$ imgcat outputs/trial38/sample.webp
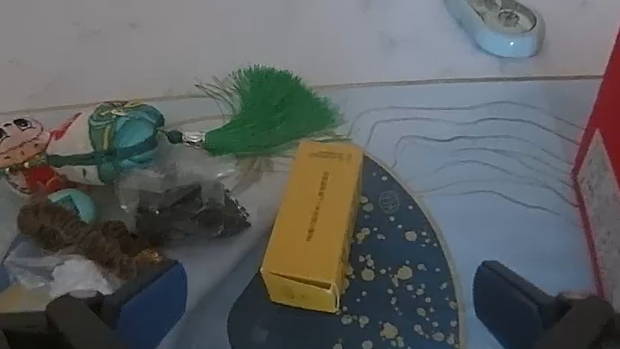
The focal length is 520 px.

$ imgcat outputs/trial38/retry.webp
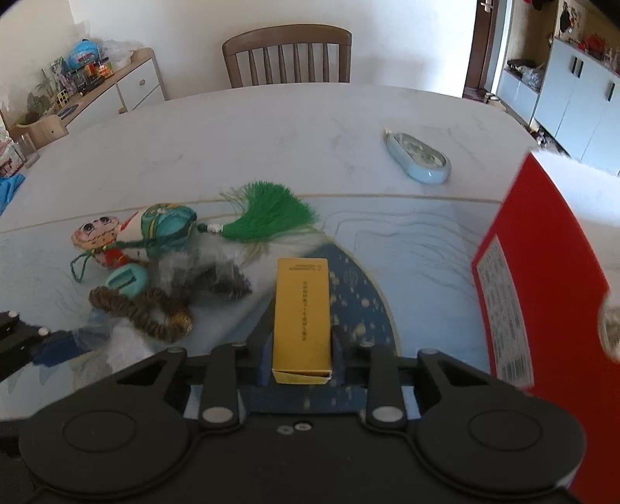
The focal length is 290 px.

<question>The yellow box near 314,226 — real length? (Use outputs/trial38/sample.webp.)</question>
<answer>Looks like 77 millimeters.</answer>
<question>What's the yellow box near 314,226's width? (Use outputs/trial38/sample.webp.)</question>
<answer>33 millimeters wide.</answer>
